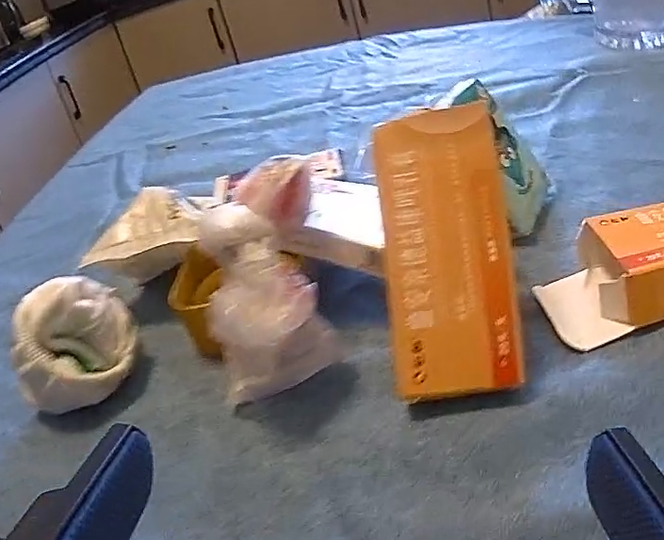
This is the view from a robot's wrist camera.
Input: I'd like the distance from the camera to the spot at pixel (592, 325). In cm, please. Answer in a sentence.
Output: In this image, the depth of the spot at pixel (592, 325) is roughly 22.4 cm.
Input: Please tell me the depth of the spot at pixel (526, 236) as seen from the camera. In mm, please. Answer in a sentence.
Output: The spot at pixel (526, 236) appears at a camera distance of 286 mm.
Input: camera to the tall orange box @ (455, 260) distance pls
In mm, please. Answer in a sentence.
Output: From where the picture was taken, the tall orange box @ (455, 260) is about 205 mm away.
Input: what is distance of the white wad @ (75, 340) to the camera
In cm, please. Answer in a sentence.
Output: In camera coordinates, the white wad @ (75, 340) has a depth of 25.1 cm.
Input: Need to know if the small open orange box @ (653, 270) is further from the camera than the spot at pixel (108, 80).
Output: No.
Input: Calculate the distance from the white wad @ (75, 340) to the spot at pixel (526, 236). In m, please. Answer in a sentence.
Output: The straight-line distance between the white wad @ (75, 340) and the spot at pixel (526, 236) is 0.229 m.
